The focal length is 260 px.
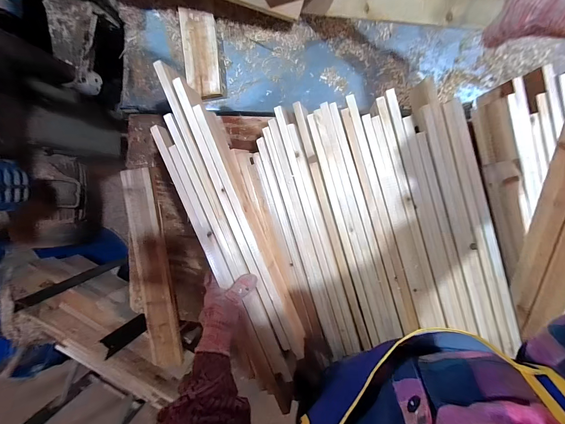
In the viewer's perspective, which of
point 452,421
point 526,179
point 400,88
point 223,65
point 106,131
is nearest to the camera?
point 452,421

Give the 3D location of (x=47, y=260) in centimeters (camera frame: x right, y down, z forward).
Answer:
(-77.9, 16.1, 85.8)

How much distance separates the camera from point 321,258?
0.506 metres

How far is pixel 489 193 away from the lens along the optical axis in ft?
1.578

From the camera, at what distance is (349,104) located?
1.552 feet

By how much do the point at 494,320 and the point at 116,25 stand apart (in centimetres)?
102.0

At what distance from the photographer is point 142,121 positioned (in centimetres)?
62.5

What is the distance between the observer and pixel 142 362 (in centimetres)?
85.4

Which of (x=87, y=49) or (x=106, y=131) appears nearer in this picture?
(x=87, y=49)

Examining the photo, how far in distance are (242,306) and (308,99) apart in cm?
44.7

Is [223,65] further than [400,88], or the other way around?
[223,65]

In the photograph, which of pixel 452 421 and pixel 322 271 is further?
pixel 322 271

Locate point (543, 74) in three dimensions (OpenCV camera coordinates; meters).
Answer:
(0.423, -0.222, 0.419)

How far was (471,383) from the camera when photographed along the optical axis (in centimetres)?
20.9

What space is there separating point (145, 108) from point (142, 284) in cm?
43.1

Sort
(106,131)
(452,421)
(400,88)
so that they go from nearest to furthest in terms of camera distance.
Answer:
(452,421)
(400,88)
(106,131)

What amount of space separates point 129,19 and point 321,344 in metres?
0.861

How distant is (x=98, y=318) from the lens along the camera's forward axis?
93.5 cm

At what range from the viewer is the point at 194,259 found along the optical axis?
0.632m

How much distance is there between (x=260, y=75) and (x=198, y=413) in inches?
24.76

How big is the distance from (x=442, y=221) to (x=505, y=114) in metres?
0.205

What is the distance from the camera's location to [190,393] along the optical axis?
1.143 feet

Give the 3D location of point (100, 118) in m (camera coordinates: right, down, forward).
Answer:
(-0.633, -0.326, 0.900)
